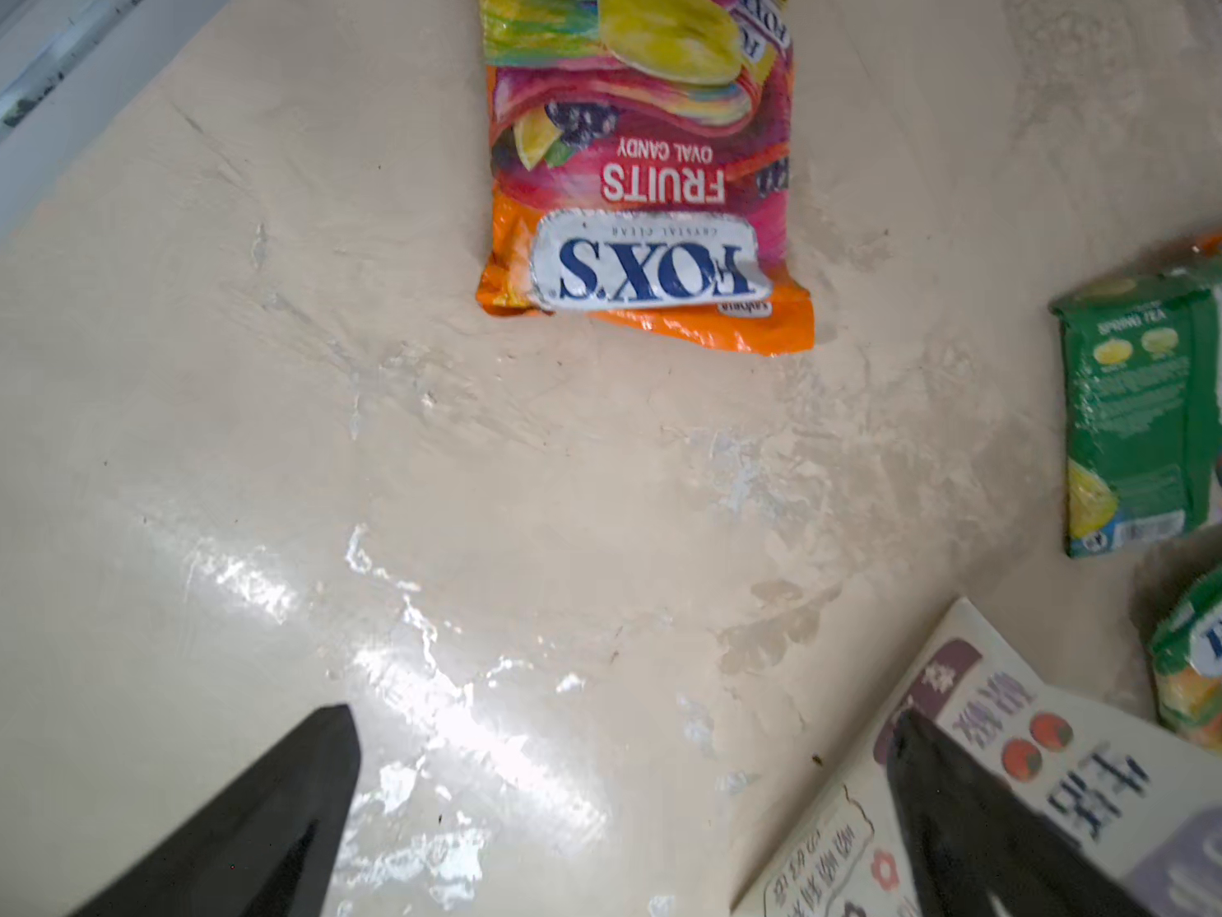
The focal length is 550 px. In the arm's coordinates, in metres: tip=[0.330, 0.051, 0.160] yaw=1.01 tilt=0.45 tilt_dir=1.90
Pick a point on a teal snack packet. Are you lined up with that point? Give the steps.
Teal snack packet: pixel (1178, 343)
Spot straight below the gripper: (509, 512)
Error right in the image ≈ 0.344 m
Error up in the image ≈ 0.067 m
Image right, in the arm's axes = (cos(yaw), sin(yaw)) = (cos(1.01), sin(1.01)) = (0.532, 0.847)
Image up, in the arm's axes = (-sin(yaw), cos(yaw)) = (-0.847, 0.532)
Move = error right × image right + error up × image up = 0.344 × (0.532, 0.847) + 0.067 × (-0.847, 0.532) = (0.126, 0.327) m
Goal = tip + move = (0.330, 0.051) + (0.126, 0.327) = (0.456, 0.378) m
Distance to move = √(0.126² + 0.327²) = 0.350 m
Lined up (within 0.02 m)? 0.350 ≥ 0.02, so no
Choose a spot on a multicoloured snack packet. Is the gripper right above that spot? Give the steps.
Multicoloured snack packet: pixel (635, 44)
Spot straight below the gripper: (509, 512)
Error right in the image ≈ 0.042 m
Error up in the image ≈ 0.162 m
Image right, in the arm's axes = (cos(yaw), sin(yaw)) = (cos(1.01), sin(1.01)) = (0.532, 0.847)
Image up, in the arm's axes = (-sin(yaw), cos(yaw)) = (-0.847, 0.532)
Move = error right × image right + error up × image up = 0.042 × (0.532, 0.847) + 0.162 × (-0.847, 0.532) = (-0.115, 0.122) m
Goal = tip + move = (0.330, 0.051) + (-0.115, 0.122) = (0.215, 0.173) m
Distance to move = √((-0.115)² + 0.122²) = 0.168 m
Lined up (within 0.02 m)? 0.168 ≥ 0.02, so no
